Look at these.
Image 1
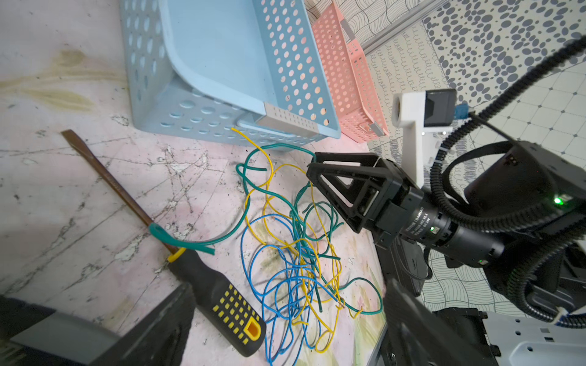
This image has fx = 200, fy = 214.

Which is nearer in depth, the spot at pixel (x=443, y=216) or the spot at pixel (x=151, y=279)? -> When the spot at pixel (x=443, y=216) and the spot at pixel (x=151, y=279) are compared by distance to the camera, the closer is the spot at pixel (x=151, y=279).
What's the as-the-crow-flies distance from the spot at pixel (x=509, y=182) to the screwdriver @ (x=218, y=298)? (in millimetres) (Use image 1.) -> Straight-line distance, the spot at pixel (x=509, y=182) to the screwdriver @ (x=218, y=298): 246 millimetres.
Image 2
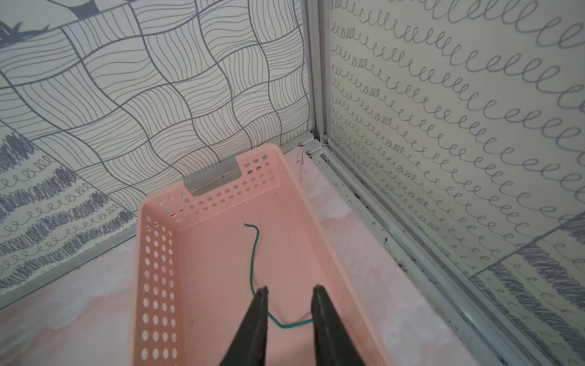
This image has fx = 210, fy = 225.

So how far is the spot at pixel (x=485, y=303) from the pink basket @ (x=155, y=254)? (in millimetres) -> distance from the spot at pixel (x=485, y=303) to the pink basket @ (x=155, y=254) is roughly 423 millimetres
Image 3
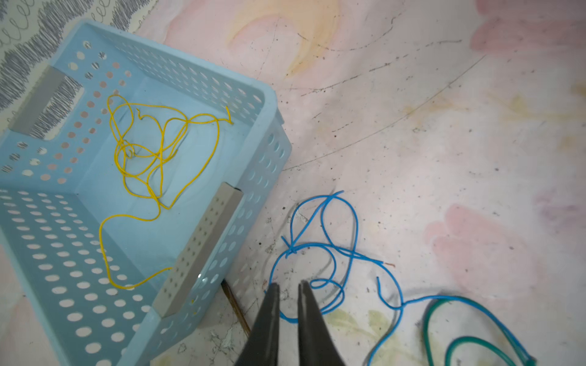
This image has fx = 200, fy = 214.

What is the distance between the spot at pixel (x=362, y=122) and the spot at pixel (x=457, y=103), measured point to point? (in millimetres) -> The estimated distance from the spot at pixel (x=457, y=103) to the spot at pixel (x=362, y=122) is 77 millimetres.
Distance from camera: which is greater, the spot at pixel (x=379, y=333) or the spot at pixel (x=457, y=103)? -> Of the pair the spot at pixel (x=379, y=333) and the spot at pixel (x=457, y=103), the one farther out is the spot at pixel (x=457, y=103).
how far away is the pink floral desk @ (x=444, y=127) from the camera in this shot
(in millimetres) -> Seen from the camera, the pink floral desk @ (x=444, y=127) lies at a depth of 174 millimetres.
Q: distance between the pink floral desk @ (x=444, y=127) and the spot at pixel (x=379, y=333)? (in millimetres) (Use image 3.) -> The estimated distance from the spot at pixel (x=379, y=333) to the pink floral desk @ (x=444, y=127) is 164 millimetres.
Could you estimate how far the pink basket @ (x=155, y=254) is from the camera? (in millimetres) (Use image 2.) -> The pink basket @ (x=155, y=254) sits 276 millimetres from the camera.
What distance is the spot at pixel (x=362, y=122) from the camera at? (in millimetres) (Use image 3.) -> The depth of the spot at pixel (x=362, y=122) is 196 millimetres.
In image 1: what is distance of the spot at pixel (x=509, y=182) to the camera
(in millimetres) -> The z-distance from the camera to the spot at pixel (x=509, y=182) is 171 millimetres.
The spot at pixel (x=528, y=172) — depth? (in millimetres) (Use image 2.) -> The camera is separated from the spot at pixel (x=528, y=172) by 182 millimetres.
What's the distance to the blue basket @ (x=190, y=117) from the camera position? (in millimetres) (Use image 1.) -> The blue basket @ (x=190, y=117) appears at a camera distance of 156 millimetres.
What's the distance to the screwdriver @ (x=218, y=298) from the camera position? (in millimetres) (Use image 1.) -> Along the camera's viewing axis, the screwdriver @ (x=218, y=298) is 145 millimetres out.
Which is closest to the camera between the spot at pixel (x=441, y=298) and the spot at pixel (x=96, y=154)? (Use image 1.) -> From the camera's viewpoint, the closer of the spot at pixel (x=441, y=298) and the spot at pixel (x=96, y=154) is the spot at pixel (x=96, y=154).
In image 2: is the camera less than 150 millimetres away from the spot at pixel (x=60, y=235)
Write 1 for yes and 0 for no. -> 0
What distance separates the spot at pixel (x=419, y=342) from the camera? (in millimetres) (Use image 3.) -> The spot at pixel (x=419, y=342) has a depth from the camera of 145 millimetres.
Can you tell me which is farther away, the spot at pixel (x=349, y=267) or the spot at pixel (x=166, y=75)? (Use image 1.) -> Between the spot at pixel (x=166, y=75) and the spot at pixel (x=349, y=267), the one that lies farther from the camera is the spot at pixel (x=349, y=267).
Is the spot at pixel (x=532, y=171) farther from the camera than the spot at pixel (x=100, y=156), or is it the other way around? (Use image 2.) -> Of the spot at pixel (x=532, y=171) and the spot at pixel (x=100, y=156), the one with the larger depth is the spot at pixel (x=100, y=156).
